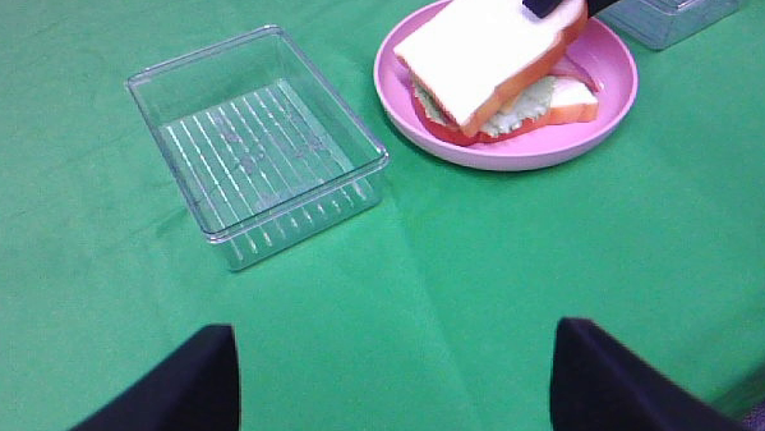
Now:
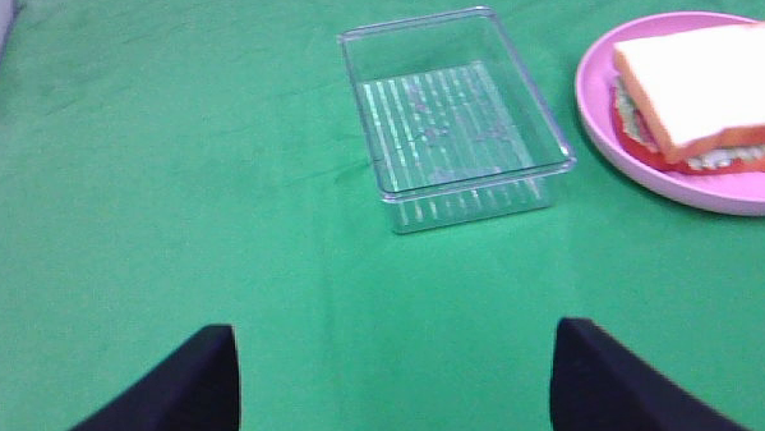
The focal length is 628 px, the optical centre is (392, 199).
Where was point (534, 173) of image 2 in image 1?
[356, 175]
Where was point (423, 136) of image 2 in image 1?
[240, 165]
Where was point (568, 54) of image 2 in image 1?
[364, 55]
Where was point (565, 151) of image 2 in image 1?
[378, 149]
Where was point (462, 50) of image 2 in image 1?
[262, 71]
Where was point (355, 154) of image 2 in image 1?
[172, 201]
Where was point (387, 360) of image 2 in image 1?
[251, 402]
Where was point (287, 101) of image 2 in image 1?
[85, 163]
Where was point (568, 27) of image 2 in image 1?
[358, 29]
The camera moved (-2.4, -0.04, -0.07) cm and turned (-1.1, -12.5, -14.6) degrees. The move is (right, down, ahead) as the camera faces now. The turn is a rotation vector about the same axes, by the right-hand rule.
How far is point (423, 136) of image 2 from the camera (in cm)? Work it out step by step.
Same point in image 1: (240, 165)
Lens distortion: small
Corrected for the turn = (240, 165) rotated by (1.1, 12.5, 14.6) degrees = (393, 135)
Shift in x = 393 - 423 = -30 px
Pixels from centre = 393 - 392 = 1 px
Depth = (focal length * move right - pixels from centre * move ahead) / shift = (628 * (-2.4) - 1 * (-0.07)) / (-30) = (-1507.2 - (-0.07)) / (-30) = -1507.13 / (-30) = 50.2 cm
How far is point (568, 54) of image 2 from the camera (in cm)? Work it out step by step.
Same point in image 1: (364, 55)
Lens distortion: small
Corrected for the turn = (364, 55) rotated by (1.1, 12.5, 14.6) degrees = (541, 54)
Shift in x = 541 - 568 = -27 px
Pixels from centre = 541 - 392 = 149 px
Depth = (focal length * move right - pixels from centre * move ahead) / shift = (628 * (-2.4) - 149 * (-0.07)) / (-27) = (-1507.2 - (-10.43)) / (-27) = -1496.77 / (-27) = 55.4 cm
